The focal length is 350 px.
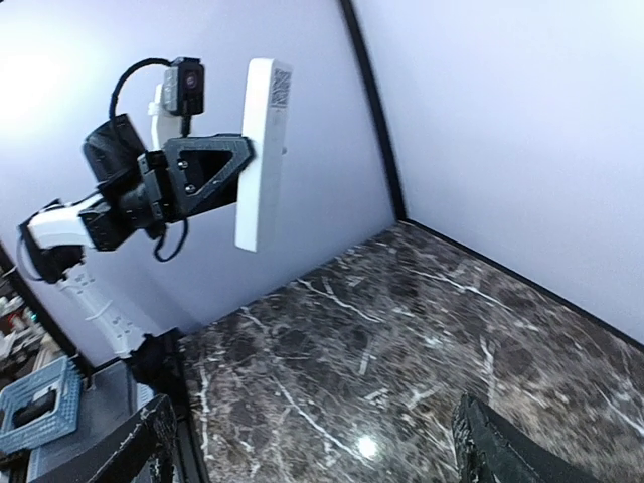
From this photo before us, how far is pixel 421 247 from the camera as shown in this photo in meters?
0.844

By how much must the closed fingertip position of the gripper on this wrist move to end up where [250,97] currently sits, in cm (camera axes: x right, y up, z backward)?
(-4.6, 15.7, -13.9)

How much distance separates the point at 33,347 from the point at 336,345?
1.162 meters

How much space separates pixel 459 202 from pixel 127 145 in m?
0.706

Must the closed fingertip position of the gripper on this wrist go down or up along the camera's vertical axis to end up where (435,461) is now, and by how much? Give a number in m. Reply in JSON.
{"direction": "down", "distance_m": 0.258}

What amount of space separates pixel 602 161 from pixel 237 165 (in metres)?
0.522

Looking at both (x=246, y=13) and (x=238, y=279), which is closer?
(x=246, y=13)

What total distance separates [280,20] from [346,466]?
901mm

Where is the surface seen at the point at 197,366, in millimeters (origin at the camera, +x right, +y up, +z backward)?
(-257, -278, -709)

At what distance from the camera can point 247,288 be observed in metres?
0.895

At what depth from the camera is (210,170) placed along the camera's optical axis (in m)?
0.276

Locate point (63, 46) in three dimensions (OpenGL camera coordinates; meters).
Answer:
(-0.524, 0.412, -0.513)

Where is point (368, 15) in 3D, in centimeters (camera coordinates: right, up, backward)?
(13.6, 54.9, -70.5)

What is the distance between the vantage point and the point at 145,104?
0.641m

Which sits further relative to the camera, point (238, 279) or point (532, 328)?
point (238, 279)

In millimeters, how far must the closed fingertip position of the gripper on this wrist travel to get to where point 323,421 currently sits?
490

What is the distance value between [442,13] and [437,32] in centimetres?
4.4

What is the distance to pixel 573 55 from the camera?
35.1cm

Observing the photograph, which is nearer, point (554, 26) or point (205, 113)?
point (554, 26)

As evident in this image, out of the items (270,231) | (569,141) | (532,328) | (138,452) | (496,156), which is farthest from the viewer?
(496,156)

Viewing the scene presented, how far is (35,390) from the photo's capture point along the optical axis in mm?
693

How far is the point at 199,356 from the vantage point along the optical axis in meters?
0.739

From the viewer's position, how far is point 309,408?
1.797 ft

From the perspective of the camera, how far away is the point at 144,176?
268 mm

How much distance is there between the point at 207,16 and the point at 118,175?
0.533 m

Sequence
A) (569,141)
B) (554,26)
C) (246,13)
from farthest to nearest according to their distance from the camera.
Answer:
(246,13) > (569,141) > (554,26)

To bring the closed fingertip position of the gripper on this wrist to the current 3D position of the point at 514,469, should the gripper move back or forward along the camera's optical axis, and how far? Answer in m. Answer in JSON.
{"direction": "back", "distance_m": 0.037}
